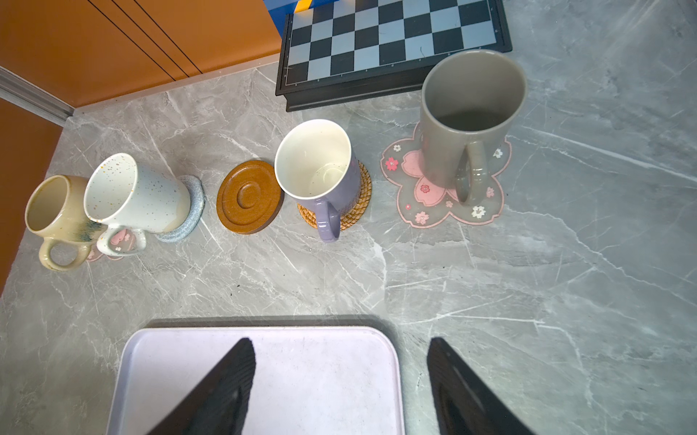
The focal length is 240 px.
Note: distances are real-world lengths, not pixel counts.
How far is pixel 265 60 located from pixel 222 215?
294 mm

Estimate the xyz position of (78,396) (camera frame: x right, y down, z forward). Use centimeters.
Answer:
(-38.5, 25.8, 36.0)

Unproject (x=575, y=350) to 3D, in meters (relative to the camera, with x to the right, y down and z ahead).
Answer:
(0.221, 0.123, 0.229)

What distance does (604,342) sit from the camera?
0.226 meters

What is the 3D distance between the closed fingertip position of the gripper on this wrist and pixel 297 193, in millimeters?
208

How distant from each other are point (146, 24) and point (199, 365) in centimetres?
54.2

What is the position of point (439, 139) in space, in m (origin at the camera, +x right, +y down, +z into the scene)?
(0.089, -0.059, 0.218)

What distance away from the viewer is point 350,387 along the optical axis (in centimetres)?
26.7

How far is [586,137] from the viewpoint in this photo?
277 mm

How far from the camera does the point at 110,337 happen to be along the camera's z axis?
37.4 cm

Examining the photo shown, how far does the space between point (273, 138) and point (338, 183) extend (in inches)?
8.23

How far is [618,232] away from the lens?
0.246 metres

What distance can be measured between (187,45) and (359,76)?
369 millimetres

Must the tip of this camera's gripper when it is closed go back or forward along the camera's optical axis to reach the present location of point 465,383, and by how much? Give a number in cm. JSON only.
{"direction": "back", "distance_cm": 2.5}

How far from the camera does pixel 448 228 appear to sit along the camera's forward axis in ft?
0.949

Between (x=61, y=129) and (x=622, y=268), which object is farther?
(x=61, y=129)

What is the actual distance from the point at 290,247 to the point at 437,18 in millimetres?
355

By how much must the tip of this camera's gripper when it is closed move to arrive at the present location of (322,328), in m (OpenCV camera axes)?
(-0.019, 0.077, 0.188)

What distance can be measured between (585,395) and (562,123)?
26.5 centimetres

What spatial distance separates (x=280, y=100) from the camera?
1.376 ft

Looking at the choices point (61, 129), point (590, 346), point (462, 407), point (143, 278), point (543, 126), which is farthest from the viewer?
point (61, 129)

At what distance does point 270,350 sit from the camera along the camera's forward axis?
0.988 feet

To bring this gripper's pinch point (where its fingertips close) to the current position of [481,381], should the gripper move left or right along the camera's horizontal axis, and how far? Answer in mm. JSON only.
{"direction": "right", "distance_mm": 42}

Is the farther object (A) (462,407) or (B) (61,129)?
(B) (61,129)

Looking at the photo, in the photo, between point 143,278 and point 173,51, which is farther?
point 173,51

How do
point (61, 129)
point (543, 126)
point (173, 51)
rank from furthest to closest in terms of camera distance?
point (61, 129) → point (173, 51) → point (543, 126)

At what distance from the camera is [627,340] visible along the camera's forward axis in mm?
222
